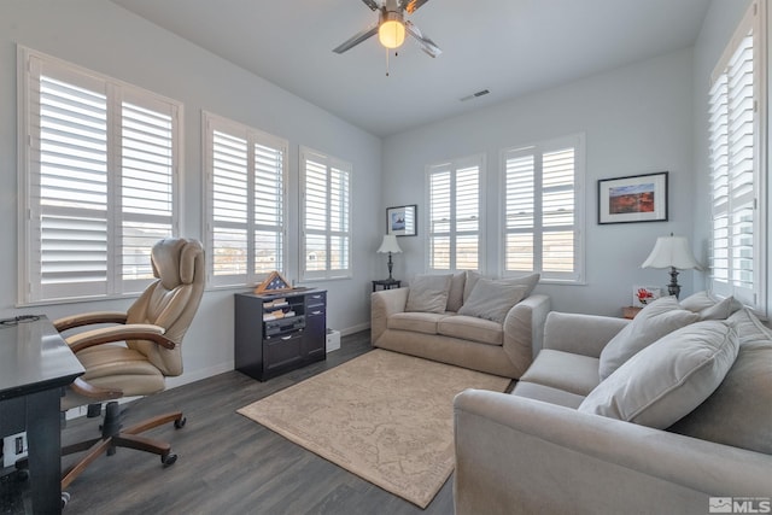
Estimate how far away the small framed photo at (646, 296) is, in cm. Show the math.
Edge pixels: (632, 294), (662, 294)
Real size ≈ 28.7 cm
Size in the image = 662 - 632 = 30 px
Focal length ≈ 310 px
Depth = focal length * real size / size in the image = 310 * 28.7 / 30 = 296.6 cm
